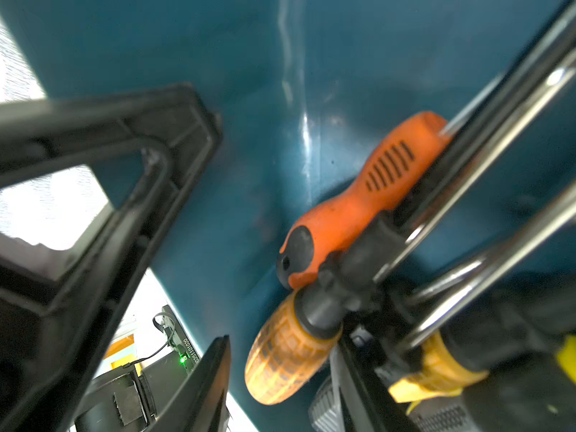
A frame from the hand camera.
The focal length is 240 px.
how far away is the screwdriver near [358, 194] from the point at [271, 79]
Answer in millimeters.
43 mm
Nearer to camera: the point at [1, 382], or the screwdriver near [358, 194]?
the point at [1, 382]
From the point at [192, 153], how far is the point at [465, 399] (millimeters)?
107 mm
Tell which is farther away: the point at [327, 222] or the point at [86, 131].
the point at [327, 222]
distance from camera to the point at [286, 40] (millimeters)?
71 mm
What's the distance from my viewpoint to the point at [271, 79] (millimeters)?
76 mm
The point at [465, 399] — depth (millimeters)?
78 mm
Between the point at [286, 40] and the point at [327, 222], how far is it (millimeters)?
54 mm
